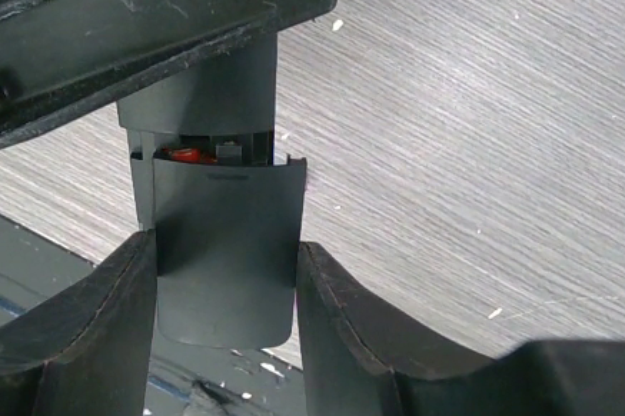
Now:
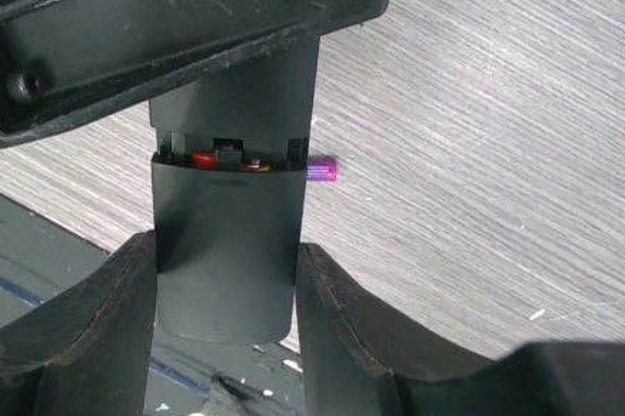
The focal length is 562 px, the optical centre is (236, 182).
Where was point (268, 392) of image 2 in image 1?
[246, 395]
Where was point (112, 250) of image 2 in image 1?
[100, 257]
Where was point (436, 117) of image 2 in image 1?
[398, 132]
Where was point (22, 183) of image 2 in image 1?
[8, 198]
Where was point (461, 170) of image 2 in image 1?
[421, 180]
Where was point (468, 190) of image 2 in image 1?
[428, 198]
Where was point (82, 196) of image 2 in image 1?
[66, 209]
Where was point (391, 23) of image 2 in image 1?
[354, 46]
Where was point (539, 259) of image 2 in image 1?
[495, 261]
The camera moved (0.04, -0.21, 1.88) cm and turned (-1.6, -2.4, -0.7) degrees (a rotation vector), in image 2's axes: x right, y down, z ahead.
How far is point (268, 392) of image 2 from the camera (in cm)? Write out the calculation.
Same point in image 1: (246, 395)
Lens distortion: small
With the camera's turn undone = (246, 395) rotated by (1.6, 2.4, 0.7) degrees = (267, 378)
Shift in y = 378 − 392 = -14 px
Pixels from centre = 378 − 182 = 196 px
Depth = (focal length × move down − pixels from centre × move ahead) ÷ shift = (562 × (-0.21) − 196 × 1.88) ÷ (-14) = (-118.02 − 368.48) ÷ (-14) = -486.5 ÷ (-14) = 34.8 cm
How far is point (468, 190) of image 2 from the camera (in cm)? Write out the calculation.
Same point in image 1: (428, 198)
Lens distortion: small
With the camera's turn undone = (428, 198) rotated by (1.6, 2.4, 0.7) degrees = (454, 185)
Shift in x = 454 − 468 = -14 px
Pixels from centre = 454 − 236 = 218 px
Depth = (focal length × move right − pixels from centre × move ahead) ÷ shift = (562 × 0.04 − 218 × 1.88) ÷ (-14) = (22.48 − 409.84) ÷ (-14) = -387.36 ÷ (-14) = 27.7 cm
